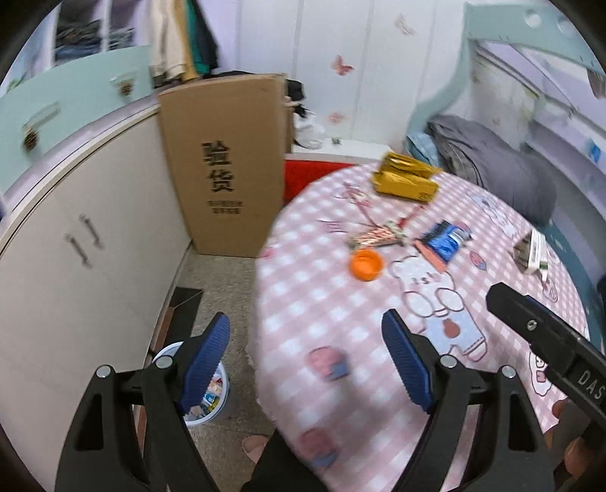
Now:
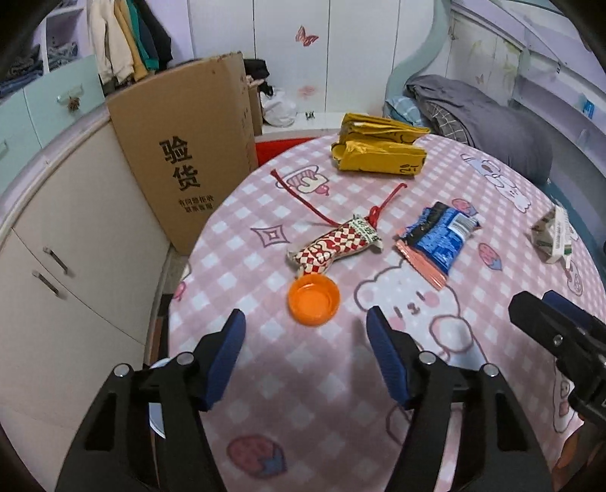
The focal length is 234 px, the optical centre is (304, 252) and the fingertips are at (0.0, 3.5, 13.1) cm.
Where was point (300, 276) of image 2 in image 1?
[357, 251]
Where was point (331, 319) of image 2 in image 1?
[376, 279]
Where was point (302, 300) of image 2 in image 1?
[359, 264]
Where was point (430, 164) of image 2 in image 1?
[440, 195]
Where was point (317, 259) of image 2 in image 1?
[368, 241]
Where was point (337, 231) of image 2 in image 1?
[379, 228]
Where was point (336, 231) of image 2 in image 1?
[378, 228]
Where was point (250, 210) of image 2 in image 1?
[316, 209]
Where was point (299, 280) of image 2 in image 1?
[356, 252]
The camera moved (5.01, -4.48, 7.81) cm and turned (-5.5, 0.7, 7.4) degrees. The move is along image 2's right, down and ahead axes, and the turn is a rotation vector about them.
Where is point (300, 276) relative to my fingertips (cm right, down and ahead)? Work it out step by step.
Match in image 1: (357, 251)
Lens distortion: small
Without the rotation = (357, 251) rotated by (5.5, -0.7, -7.4) degrees = (352, 222)
Disparity in y = 222 - 276 = -54 px
Pixels from centre = 222 - 252 = -30 px
Depth = (focal length × move down - pixels from centre × move ahead) / disparity = (234 × (-4.48) - (-30) × 7.81) / (-54) = (-1048.32 - (-234.3)) / (-54) = -814.02 / (-54) = 15.1 cm
Right of the camera = (x - centre x) × depth / focal length = (300 - 304) × 15.1 / 234 = -0.3 cm
Down from the camera = (y - centre y) × depth / focal length = (276 - 252) × 15.1 / 234 = 1.5 cm
From the fingertips = (right, down, depth) - fingertips = (-0.3, 1.5, 15.1) - (0.0, 3.5, 13.1) = (-0.3, -2.0, 2.0) cm
Between the fingers? no
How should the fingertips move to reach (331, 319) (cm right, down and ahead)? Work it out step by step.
Match in image 1: (376, 279)
Lens distortion: small
Without the rotation = (376, 279) rotated by (5.5, -0.7, -7.4) degrees = (374, 247)
Disparity in y = 247 - 319 = -72 px
Pixels from centre = 247 - 252 = -5 px
Depth = (focal length × move down - pixels from centre × move ahead) / disparity = (234 × (-4.48) - (-5) × 7.81) / (-72) = (-1048.32 - (-39.05)) / (-72) = -1009.27 / (-72) = 14.0 cm
Right of the camera ≈ 1.7 cm
Down from the camera ≈ 4.2 cm
From the fingertips = (right, down, depth) - fingertips = (1.7, 4.2, 14.0) - (0.0, 3.5, 13.1) = (1.7, 0.7, 0.9) cm
Between the fingers? maybe
